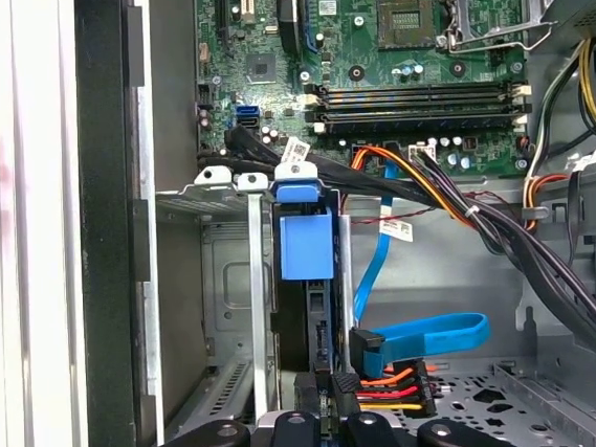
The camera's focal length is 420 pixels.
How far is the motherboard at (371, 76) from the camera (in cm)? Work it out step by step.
Physical size ≈ 24.5 cm
Edges: (199, 76), (525, 76)
Size in the image = 525 − 199 = 326 px
Distance = focal length × physical size ÷ size in the image = 420 × 24.5 ÷ 326 = 31.6 cm
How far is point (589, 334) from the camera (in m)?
0.197
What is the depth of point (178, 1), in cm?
27.7
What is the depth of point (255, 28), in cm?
31.6
